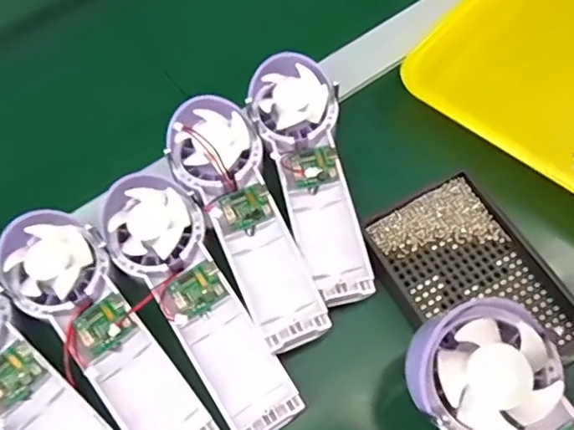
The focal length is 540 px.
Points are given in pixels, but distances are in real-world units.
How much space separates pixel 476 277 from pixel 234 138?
7.23 inches

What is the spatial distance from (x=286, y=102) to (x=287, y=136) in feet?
0.08

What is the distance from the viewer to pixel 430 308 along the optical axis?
34.1 cm

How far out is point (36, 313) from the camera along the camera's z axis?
1.090ft

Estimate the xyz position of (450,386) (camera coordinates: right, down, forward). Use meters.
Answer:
(0.069, 0.072, 0.228)

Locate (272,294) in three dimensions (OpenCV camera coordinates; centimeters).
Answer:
(-0.9, 4.9, 33.3)

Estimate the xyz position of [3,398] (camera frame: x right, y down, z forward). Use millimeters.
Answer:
(-164, 106, 313)

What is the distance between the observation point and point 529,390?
0.739 ft

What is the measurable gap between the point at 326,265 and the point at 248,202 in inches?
2.59

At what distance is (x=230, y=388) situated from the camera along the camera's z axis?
31.9cm

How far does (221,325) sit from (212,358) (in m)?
0.02

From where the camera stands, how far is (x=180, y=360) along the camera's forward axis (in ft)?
1.04

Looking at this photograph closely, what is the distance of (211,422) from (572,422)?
18.4cm

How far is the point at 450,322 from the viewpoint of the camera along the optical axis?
0.25m

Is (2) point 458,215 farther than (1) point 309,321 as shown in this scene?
Yes

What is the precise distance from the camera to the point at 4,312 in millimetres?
335

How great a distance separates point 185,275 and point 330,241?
0.318 feet

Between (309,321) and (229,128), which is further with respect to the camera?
(229,128)

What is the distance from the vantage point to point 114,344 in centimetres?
33.1

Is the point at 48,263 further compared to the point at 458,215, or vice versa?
the point at 458,215

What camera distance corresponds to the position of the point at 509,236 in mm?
355
